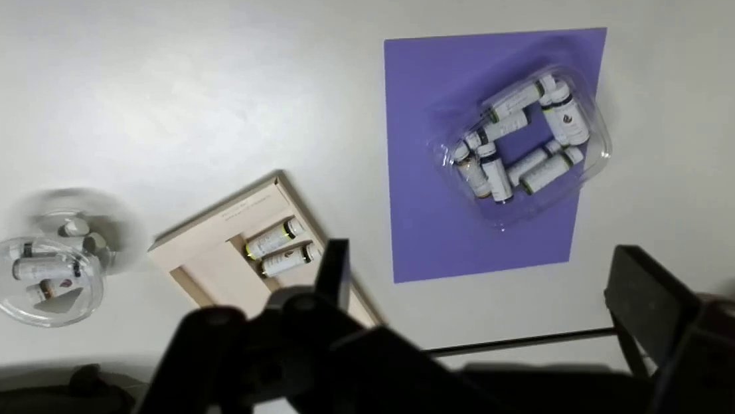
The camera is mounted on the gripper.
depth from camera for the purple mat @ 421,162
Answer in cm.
60.5 cm.
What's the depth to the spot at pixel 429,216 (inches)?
25.3 in.
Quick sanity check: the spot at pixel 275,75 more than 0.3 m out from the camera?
Yep.
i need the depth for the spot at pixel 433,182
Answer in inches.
24.4 in.
